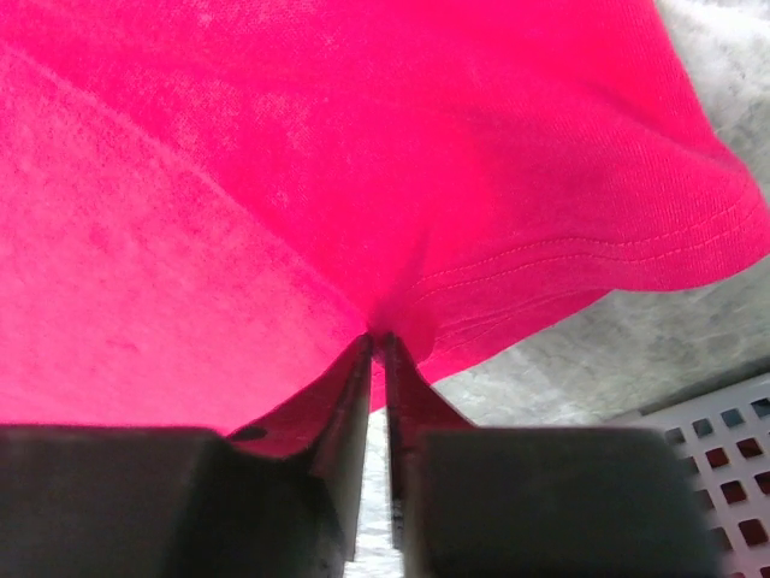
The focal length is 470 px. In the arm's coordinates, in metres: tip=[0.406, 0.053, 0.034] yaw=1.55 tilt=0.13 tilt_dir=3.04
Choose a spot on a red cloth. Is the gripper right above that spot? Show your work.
Red cloth: pixel (247, 183)
Where the gripper would land: (378, 321)
Gap right in the picture ≈ -0.035 m
Gap up in the picture ≈ 0.047 m
Picture right, in the arm's axes = (cos(yaw), sin(yaw)) = (cos(1.55), sin(1.55)) = (0.021, 1.000)
Picture up, in the arm's axes = (-sin(yaw), cos(yaw)) = (-1.000, 0.021)
Move = gap right × picture right + gap up × picture up = -0.035 × (0.021, 1.000) + 0.047 × (-1.000, 0.021) = (-0.048, -0.034) m
New position = tip + move = (0.406, 0.053) + (-0.048, -0.034) = (0.358, 0.019) m
Length of the move = √((-0.048)² + (-0.034)²) = 0.059 m
Lined up (within 0.02 m)? 0.059 ≥ 0.02, so no
